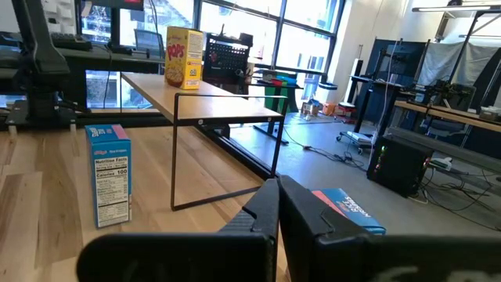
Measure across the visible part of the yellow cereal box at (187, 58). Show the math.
Real size ≈ 8.1 cm
Opposite edges: (166, 57), (201, 59)
Size in the image = √((201 - 166)² + (59 - 57)²) = 35 px
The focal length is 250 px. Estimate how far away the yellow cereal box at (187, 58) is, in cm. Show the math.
Distance = focal length · real size / size in the image = 250 · 8.1 / 35 = 57.9 cm
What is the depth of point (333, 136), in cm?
408.6
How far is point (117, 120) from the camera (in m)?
0.692
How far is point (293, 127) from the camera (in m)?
4.260
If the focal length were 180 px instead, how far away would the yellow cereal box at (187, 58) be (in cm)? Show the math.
Distance = focal length · real size / size in the image = 180 · 8.1 / 35 = 41.7 cm
